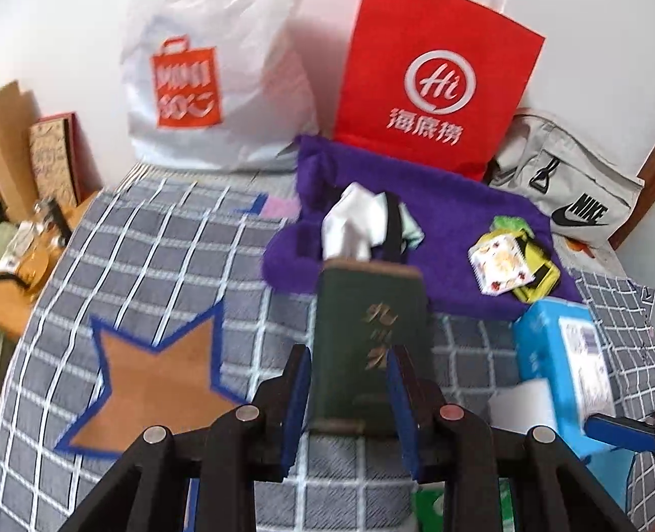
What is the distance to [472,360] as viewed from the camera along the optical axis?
25.8cm

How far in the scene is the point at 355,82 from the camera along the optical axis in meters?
0.33

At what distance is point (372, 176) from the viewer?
392mm

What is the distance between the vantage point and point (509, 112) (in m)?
0.32

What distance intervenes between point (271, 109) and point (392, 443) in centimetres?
33.2

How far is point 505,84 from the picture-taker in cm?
29.1

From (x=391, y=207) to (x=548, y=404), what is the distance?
0.24 m

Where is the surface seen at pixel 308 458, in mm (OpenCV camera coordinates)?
(-15, 135, 189)

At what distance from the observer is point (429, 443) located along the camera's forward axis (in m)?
0.07

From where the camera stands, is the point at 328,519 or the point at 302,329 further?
the point at 302,329

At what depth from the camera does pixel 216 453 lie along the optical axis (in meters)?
0.06

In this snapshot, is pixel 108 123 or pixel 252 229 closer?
pixel 252 229

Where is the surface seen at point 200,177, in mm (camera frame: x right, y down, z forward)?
(-158, -109, 351)

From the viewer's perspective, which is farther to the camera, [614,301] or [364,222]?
[614,301]

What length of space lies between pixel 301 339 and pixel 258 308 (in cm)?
4.5

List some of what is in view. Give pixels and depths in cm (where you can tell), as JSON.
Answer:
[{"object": "yellow pouch", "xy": [536, 273], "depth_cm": 30.6}, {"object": "white cloth", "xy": [354, 223]}, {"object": "dark green book", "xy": [371, 319], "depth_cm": 20.0}, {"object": "purple towel", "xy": [455, 208], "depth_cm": 39.6}, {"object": "fruit-print sachet", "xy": [498, 266], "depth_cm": 31.0}]

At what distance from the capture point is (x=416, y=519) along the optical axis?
0.516 ft

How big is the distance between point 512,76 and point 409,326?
33.5cm
